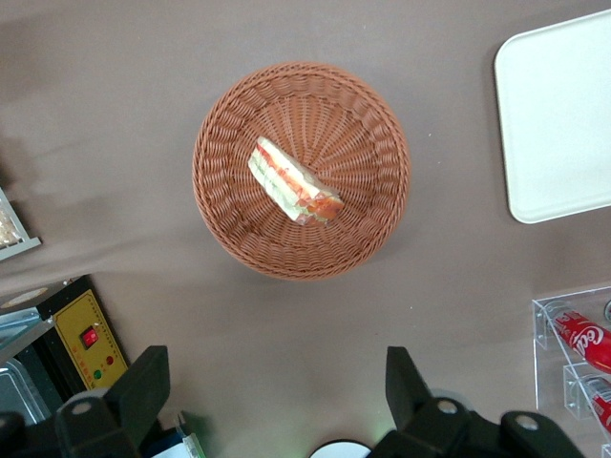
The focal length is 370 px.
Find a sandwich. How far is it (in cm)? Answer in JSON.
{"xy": [293, 184], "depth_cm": 44.7}
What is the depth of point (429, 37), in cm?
49.8
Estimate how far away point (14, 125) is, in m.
0.540
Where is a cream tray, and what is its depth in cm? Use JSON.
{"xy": [564, 125], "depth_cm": 52.4}
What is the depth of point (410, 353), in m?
0.633
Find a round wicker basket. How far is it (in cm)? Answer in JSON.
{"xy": [372, 219], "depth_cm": 53.8}
